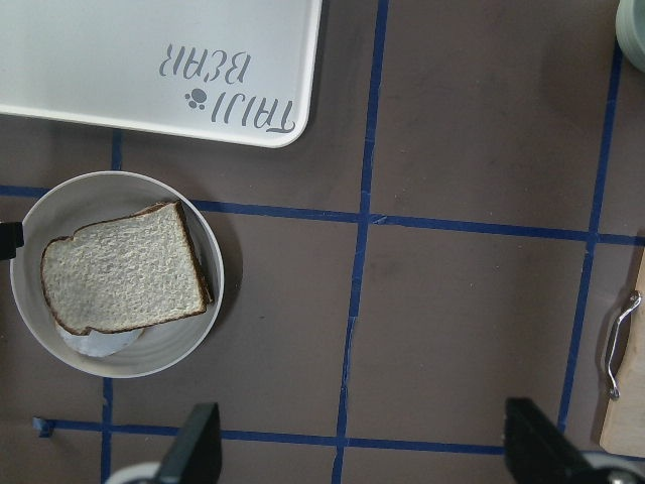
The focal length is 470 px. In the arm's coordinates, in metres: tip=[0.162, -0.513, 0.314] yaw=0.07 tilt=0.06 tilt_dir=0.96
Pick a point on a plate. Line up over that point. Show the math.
Plate: at (102, 196)
Where the gripper would land: (325, 279)
Gap right in the image ≈ -0.213 m
Gap up in the image ≈ 0.088 m
Image right, in the arm's axes = (cos(yaw), sin(yaw)) = (cos(0.07), sin(0.07)) = (0.998, 0.070)
Image up, in the arm's axes = (-sin(yaw), cos(yaw)) = (-0.070, 0.998)
Move = gap right × image right + gap up × image up = -0.213 × (0.998, 0.070) + 0.088 × (-0.070, 0.998) = (-0.219, 0.073) m
Goal = tip + move = (0.162, -0.513) + (-0.219, 0.073) = (-0.057, -0.440) m
Distance to move = √((-0.219)² + 0.073²) = 0.231 m
Lined up already (within 0.02 m)? 0.231 ≥ 0.02, so no
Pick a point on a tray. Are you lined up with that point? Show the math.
Tray: at (220, 70)
Where the gripper would land: (325, 279)
Gap right in the image ≈ -0.097 m
Gap up in the image ≈ 0.205 m
Image right, in the arm's axes = (cos(yaw), sin(yaw)) = (cos(0.07), sin(0.07)) = (0.998, 0.070)
Image up, in the arm's axes = (-sin(yaw), cos(yaw)) = (-0.070, 0.998)
Move = gap right × image right + gap up × image up = -0.097 × (0.998, 0.070) + 0.205 × (-0.070, 0.998) = (-0.111, 0.198) m
Goal = tip + move = (0.162, -0.513) + (-0.111, 0.198) = (0.051, -0.315) m
Distance to move = √((-0.111)² + 0.198²) = 0.227 m
Lined up (within 0.02 m)? 0.227 ≥ 0.02, so no
